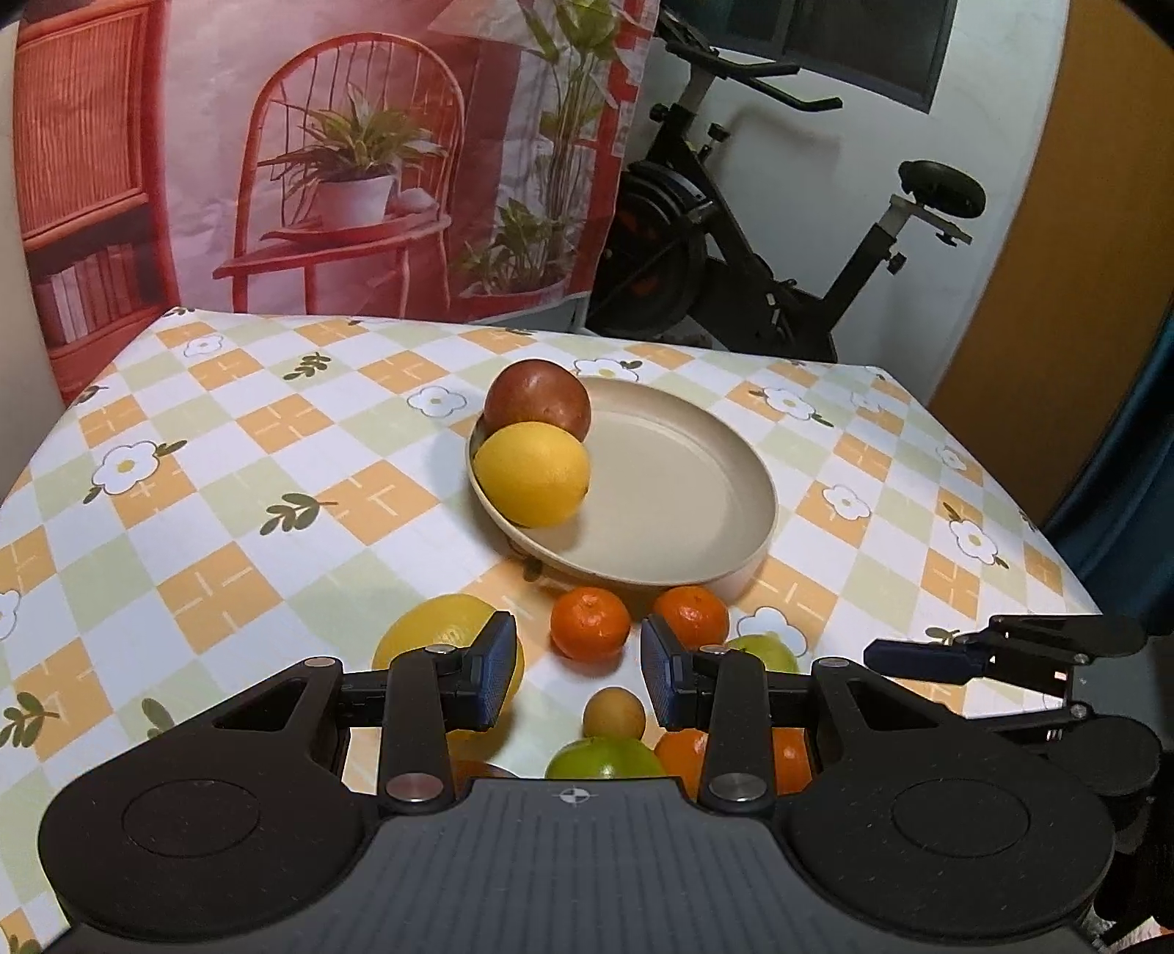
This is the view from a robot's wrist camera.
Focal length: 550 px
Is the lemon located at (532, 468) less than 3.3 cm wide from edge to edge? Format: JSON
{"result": false}
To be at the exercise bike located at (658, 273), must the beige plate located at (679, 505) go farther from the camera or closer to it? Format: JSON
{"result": "farther"}
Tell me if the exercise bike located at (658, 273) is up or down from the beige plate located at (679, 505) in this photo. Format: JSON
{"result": "up"}
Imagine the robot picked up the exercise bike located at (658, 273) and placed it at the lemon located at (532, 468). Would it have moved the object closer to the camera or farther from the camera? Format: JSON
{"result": "closer"}
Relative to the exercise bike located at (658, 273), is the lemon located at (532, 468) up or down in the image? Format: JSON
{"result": "down"}
